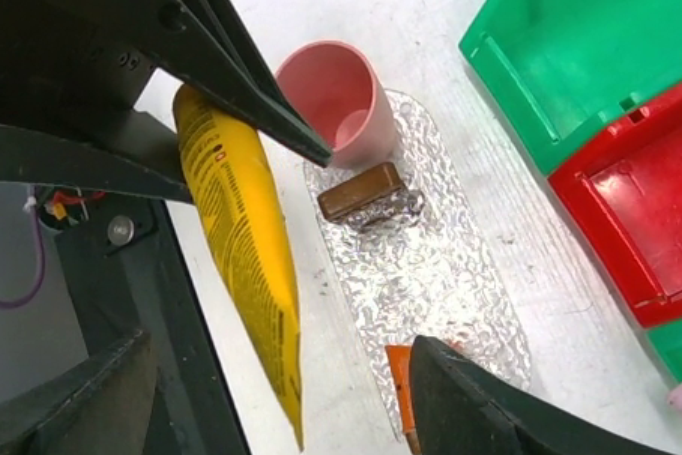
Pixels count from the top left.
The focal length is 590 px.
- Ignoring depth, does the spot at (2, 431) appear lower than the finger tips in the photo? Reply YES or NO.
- YES
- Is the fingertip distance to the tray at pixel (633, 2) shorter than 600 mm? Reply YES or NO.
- YES
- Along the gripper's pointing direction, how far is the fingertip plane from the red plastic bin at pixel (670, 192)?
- 22.2 cm
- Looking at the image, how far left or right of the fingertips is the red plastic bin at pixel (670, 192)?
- Right 26.5 cm
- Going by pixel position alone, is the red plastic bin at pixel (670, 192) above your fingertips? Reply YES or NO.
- YES
